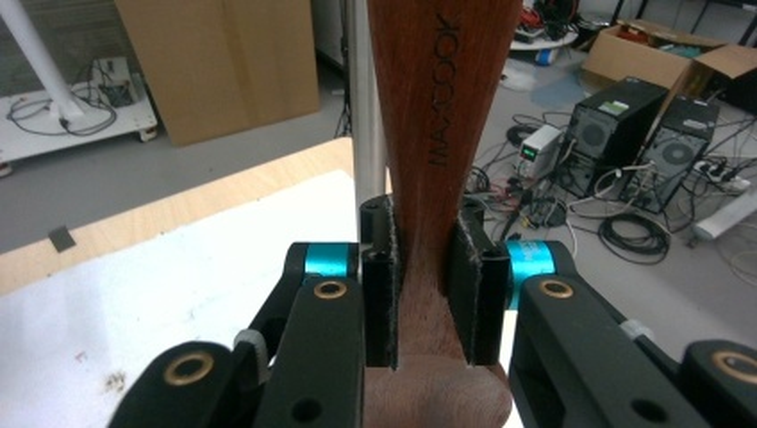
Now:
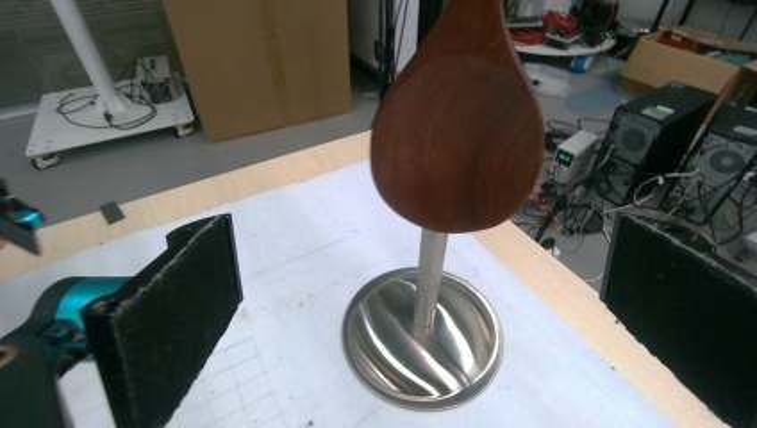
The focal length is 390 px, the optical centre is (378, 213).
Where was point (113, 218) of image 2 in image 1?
[63, 245]
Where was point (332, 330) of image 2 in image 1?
hidden
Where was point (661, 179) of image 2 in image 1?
[618, 172]
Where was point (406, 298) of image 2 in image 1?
hidden
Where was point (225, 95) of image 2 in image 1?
[189, 98]
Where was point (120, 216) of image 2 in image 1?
[70, 243]
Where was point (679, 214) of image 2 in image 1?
[636, 205]
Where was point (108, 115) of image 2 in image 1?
[64, 120]
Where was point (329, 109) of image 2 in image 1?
[297, 109]
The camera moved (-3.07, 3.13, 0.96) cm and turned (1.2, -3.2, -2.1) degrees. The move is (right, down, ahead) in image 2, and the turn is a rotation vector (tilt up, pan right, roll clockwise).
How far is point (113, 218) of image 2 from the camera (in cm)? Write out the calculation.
Match in image 1: (63, 245)
Lens distortion: small
Corrected for the turn = (63, 245) rotated by (-1.2, 3.2, 2.1) degrees = (96, 241)
Parallax in y = 241 - 218 = 23 px
Pixels from centre = 241 - 213 = 28 px
Depth = (focal length * move down - pixels from centre * move ahead) / parallax = (390 * 3.13 - 28 * 0.96) / 23 = (1220.7 - 26.88) / 23 = 1193.82 / 23 = 51.9 cm
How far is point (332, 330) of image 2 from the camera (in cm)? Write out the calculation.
Match in image 1: hidden, so can't triangulate
Depth by eye: about 36.4 cm
